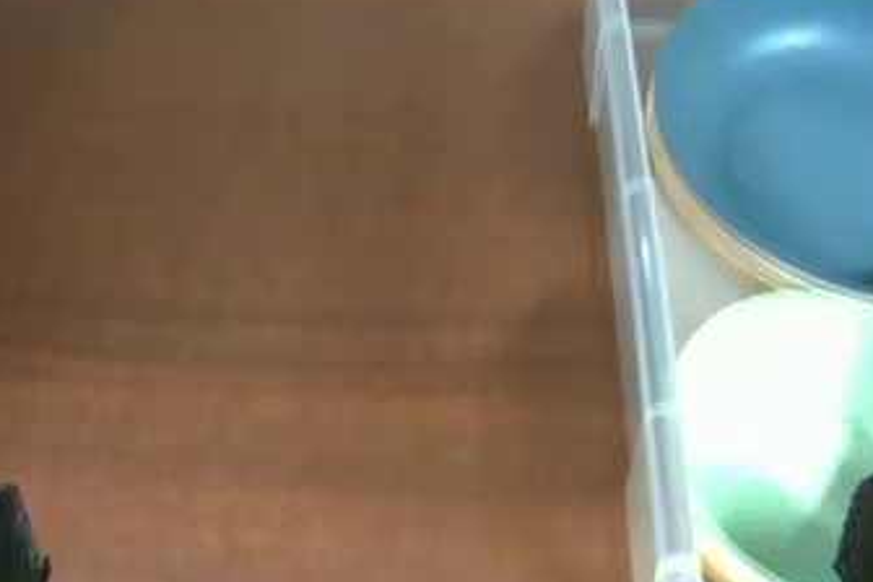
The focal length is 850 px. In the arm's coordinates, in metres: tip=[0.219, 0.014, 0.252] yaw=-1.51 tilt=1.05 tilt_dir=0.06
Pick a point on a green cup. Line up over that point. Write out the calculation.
Green cup: at (824, 404)
Where the gripper would land: below the picture
Gap right in the picture ≈ 0.161 m
Gap up in the picture ≈ 0.116 m
Picture right, in the arm's axes = (cos(yaw), sin(yaw)) = (cos(-1.51), sin(-1.51)) = (0.061, -0.998)
Picture up, in the arm's axes = (-sin(yaw), cos(yaw)) = (0.998, 0.061)
Move = gap right · picture right + gap up · picture up = 0.161 · (0.061, -0.998) + 0.116 · (0.998, 0.061) = (0.126, -0.154) m
Target = tip + move = (0.219, 0.014) + (0.126, -0.154) = (0.345, -0.140) m
Length of the move = √(0.126² + (-0.154)²) = 0.199 m
Lined up already (within 0.02 m)? 0.199 ≥ 0.02, so no
